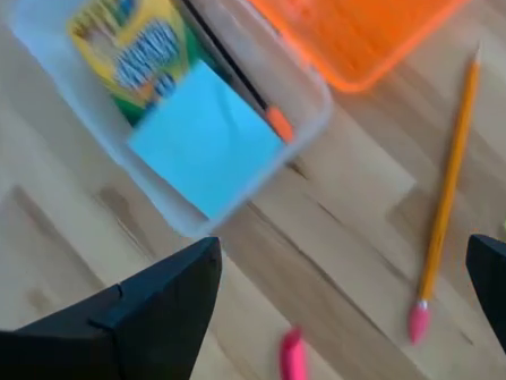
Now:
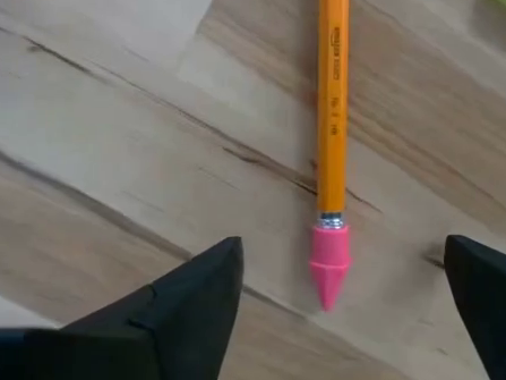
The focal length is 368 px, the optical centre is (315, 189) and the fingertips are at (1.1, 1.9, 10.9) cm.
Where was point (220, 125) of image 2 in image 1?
[384, 254]
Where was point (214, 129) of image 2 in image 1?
[381, 255]
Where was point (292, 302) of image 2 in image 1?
[394, 337]
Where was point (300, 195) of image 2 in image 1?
[411, 291]
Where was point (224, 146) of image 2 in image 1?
[384, 263]
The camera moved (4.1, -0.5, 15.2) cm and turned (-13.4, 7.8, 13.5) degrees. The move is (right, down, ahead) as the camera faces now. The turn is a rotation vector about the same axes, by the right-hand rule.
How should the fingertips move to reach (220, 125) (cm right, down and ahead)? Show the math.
Same point in image 1: (384, 254)
Lens distortion: small
With the camera's turn undone = (384, 254) rotated by (13.4, -7.8, -13.5) degrees = (336, 156)
Shift in x = 336 − 220 = 116 px
Pixels from centre = 336 − 315 = 21 px
Depth = (focal length × move right − pixels from centre × move ahead) ÷ shift = (368 × 4.1 − 21 × 15.2) ÷ 116 = (1508.8 − 319.2) ÷ 116 = 1189.6 ÷ 116 = 10.3 cm
Right of the camera = (x − centre x) × depth ÷ focal length = (220 − 315) × 10.3 ÷ 368 = -2.7 cm
Down from the camera = (y − centre y) × depth ÷ focal length = (125 − 189) × 10.3 ÷ 368 = -1.8 cm
From the fingertips = (right, down, depth) − fingertips = (-2.7, -1.8, 10.3) − (1.1, 1.9, 10.9) = (-3.8, -3.7, -0.6) cm
Between the fingers? no
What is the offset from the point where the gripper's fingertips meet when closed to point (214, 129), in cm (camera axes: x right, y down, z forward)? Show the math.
Same point in image 1: (381, 255)
Lens distortion: small
With the camera's turn undone = (381, 255) rotated by (13.4, -7.8, -13.5) degrees = (333, 158)
Shift in x = 333 − 214 = 119 px
Pixels from centre = 333 − 315 = 18 px
Depth = (focal length × move right − pixels from centre × move ahead) ÷ shift = (368 × 4.1 − 18 × 15.2) ÷ 119 = (1508.8 − 273.6) ÷ 119 = 1235.2 ÷ 119 = 10.4 cm
Right of the camera = (x − centre x) × depth ÷ focal length = (214 − 315) × 10.4 ÷ 368 = -2.9 cm
Down from the camera = (y − centre y) × depth ÷ focal length = (129 − 189) × 10.4 ÷ 368 = -1.7 cm
From the fingertips = (right, down, depth) − fingertips = (-2.9, -1.7, 10.4) − (1.1, 1.9, 10.9) = (-4.0, -3.6, -0.5) cm
Between the fingers? no
